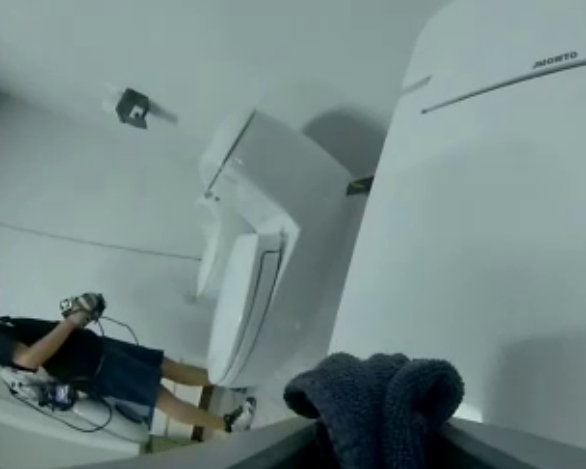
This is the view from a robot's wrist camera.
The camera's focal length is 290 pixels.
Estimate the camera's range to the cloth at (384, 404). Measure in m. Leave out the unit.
0.079
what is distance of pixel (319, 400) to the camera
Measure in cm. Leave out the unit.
8.2
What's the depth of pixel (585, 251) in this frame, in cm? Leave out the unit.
9.4
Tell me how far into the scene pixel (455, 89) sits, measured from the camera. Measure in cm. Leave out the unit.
22.6
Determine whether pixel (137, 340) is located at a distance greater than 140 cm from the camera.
Yes.
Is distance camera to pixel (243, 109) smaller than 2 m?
Yes.
